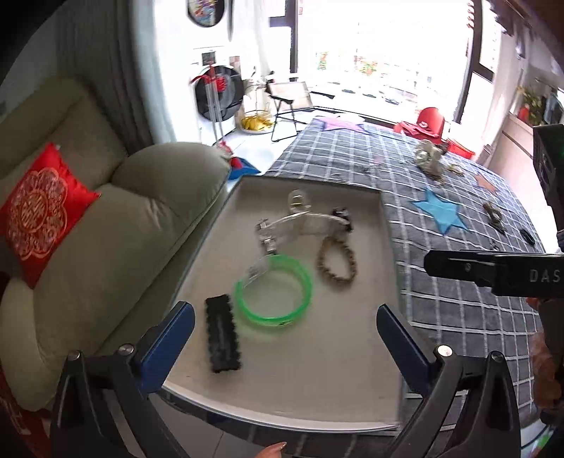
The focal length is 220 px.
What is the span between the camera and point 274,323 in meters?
0.187

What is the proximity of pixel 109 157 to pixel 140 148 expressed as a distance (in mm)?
151

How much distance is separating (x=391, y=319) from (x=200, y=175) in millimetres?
524

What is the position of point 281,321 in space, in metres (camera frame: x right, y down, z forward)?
(-0.003, 0.073, 0.187)

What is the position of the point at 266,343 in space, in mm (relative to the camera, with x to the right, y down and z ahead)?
(-16, 93, 183)

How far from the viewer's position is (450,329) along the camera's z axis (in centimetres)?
18.1

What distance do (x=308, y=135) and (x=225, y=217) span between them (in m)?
0.354

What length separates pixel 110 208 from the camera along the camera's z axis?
0.449 m

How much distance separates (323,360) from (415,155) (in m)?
0.500

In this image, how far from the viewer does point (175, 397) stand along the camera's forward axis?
146 millimetres

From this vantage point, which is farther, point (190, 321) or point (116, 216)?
point (116, 216)

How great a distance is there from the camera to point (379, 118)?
5.903 feet

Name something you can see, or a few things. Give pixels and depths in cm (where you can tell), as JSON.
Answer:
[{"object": "green bangle", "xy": [274, 291]}, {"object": "white shallow box", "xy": [353, 398], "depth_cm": 14.7}, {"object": "red cushion", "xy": [39, 208]}, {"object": "brown beaded bracelet", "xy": [337, 263]}, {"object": "black clip", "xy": [344, 216], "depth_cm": 26.7}, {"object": "beige armchair", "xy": [106, 229], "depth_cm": 39.8}]

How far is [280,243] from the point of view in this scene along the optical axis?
0.851 feet

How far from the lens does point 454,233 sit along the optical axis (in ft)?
0.918

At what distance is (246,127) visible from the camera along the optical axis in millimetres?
1905

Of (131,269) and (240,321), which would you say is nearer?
(240,321)

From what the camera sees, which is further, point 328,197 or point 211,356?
point 328,197
